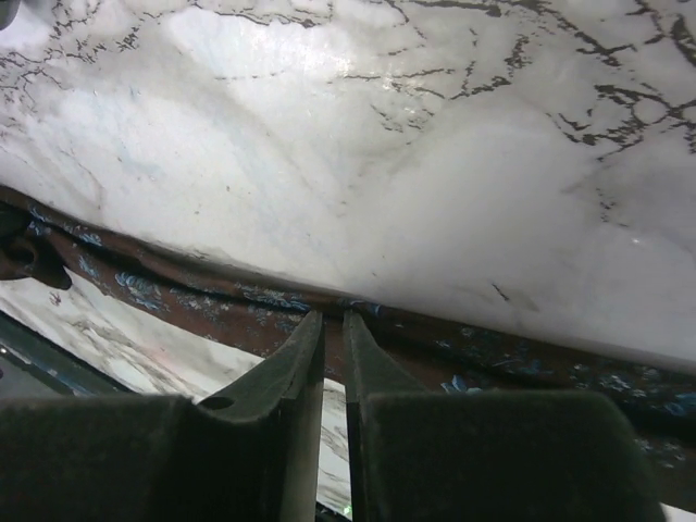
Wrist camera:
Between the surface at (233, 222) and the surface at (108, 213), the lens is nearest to the surface at (233, 222).
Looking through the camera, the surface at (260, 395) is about 7.7 cm away.
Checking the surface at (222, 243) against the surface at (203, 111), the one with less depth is the surface at (203, 111).
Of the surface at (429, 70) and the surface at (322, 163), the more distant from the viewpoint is the surface at (322, 163).
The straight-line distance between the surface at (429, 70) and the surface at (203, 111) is 7.2 cm.
